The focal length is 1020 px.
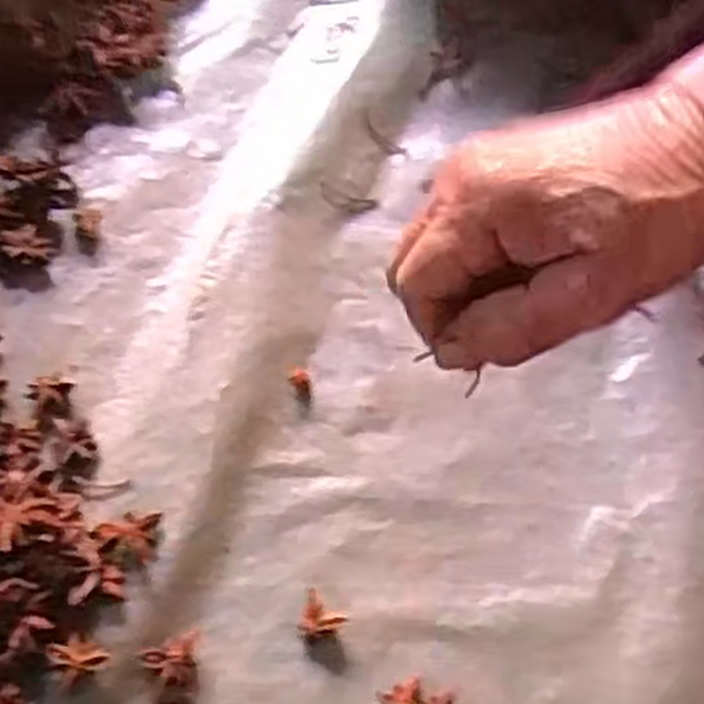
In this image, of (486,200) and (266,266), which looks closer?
(486,200)

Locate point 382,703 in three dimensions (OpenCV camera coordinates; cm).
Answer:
(1.1, 13.5, 39.7)

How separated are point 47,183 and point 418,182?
0.185 m

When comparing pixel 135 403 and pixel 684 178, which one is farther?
pixel 135 403

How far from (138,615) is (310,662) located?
0.070 m

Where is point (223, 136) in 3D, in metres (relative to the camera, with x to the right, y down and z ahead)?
(-0.067, -0.112, 0.520)

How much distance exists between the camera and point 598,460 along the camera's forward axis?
467 mm

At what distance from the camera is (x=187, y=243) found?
48.4 centimetres

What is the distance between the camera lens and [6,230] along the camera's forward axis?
18.19 inches

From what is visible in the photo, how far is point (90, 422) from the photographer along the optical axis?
1.411 feet

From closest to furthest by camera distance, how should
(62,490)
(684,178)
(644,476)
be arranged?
1. (684,178)
2. (62,490)
3. (644,476)

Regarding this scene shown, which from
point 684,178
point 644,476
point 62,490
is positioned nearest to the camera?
point 684,178

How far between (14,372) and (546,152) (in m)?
0.249

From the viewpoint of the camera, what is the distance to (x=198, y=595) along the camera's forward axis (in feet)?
1.338

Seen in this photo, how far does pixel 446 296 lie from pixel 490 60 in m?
0.271

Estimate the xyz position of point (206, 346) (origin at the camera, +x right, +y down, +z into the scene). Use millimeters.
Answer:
(-65, -3, 447)

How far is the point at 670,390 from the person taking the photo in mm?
486

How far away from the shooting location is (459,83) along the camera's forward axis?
1.817 feet

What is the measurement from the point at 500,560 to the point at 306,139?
0.746 ft

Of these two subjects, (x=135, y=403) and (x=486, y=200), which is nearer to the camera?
(x=486, y=200)

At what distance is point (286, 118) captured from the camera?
0.525 meters

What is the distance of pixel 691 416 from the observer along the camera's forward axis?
48.2cm

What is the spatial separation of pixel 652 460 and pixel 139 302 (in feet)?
0.791
